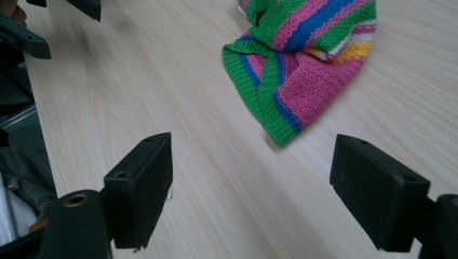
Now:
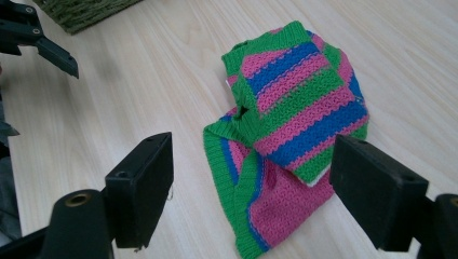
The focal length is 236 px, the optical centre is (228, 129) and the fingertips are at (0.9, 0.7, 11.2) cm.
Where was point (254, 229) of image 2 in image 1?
[284, 105]
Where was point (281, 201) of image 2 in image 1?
[307, 74]
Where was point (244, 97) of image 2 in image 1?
[259, 1]
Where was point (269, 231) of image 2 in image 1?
[299, 106]
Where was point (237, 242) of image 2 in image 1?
[267, 129]
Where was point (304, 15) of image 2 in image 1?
out of view
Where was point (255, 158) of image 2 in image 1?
[274, 59]
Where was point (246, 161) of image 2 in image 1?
[266, 64]
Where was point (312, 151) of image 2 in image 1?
[330, 21]
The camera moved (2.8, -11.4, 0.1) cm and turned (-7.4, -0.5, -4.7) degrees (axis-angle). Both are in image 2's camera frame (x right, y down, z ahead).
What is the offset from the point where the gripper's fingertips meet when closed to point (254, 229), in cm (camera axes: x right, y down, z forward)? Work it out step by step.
Same point in image 1: (284, 105)
Lens distortion: small
Without the rotation = (284, 105) rotated by (7.4, 0.5, 4.7) degrees = (290, 78)
Disparity in y = 78 − 229 = -151 px
Pixels from centre = 78 − 129 = -51 px
Depth = (focal length × move down − pixels from centre × move ahead) ÷ disparity = (236 × (-11.4) − (-51) × 0.1) ÷ (-151) = (-2690.4 − (-5.1)) ÷ (-151) = -2685.3 ÷ (-151) = 17.8 cm
Right of the camera = (x − centre x) × depth ÷ focal length = (254 − 228) × 17.8 ÷ 236 = 2.0 cm
Down from the camera = (y − centre y) × depth ÷ focal length = (229 − 129) × 17.8 ÷ 236 = 7.5 cm
From the fingertips = (right, down, depth) − fingertips = (2.0, 7.5, 17.8) − (0.9, 0.7, 11.2) = (1.1, 6.8, 6.6) cm
Between the fingers? no
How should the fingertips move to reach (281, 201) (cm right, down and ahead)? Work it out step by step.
Same point in image 1: (307, 74)
Lens distortion: small
Without the rotation = (307, 74) rotated by (7.4, 0.5, 4.7) degrees = (318, 48)
Disparity in y = 48 − 201 = -153 px
Pixels from centre = 48 − 129 = -81 px
Depth = (focal length × move down − pixels from centre × move ahead) ÷ disparity = (236 × (-11.4) − (-81) × 0.1) ÷ (-153) = (-2690.4 − (-8.1)) ÷ (-153) = -2682.3 ÷ (-153) = 17.5 cm
Right of the camera = (x − centre x) × depth ÷ focal length = (281 − 228) × 17.5 ÷ 236 = 3.9 cm
Down from the camera = (y − centre y) × depth ÷ focal length = (201 − 129) × 17.5 ÷ 236 = 5.3 cm
From the fingertips = (right, down, depth) − fingertips = (3.9, 5.3, 17.5) − (0.9, 0.7, 11.2) = (3.0, 4.6, 6.3) cm
Between the fingers? no
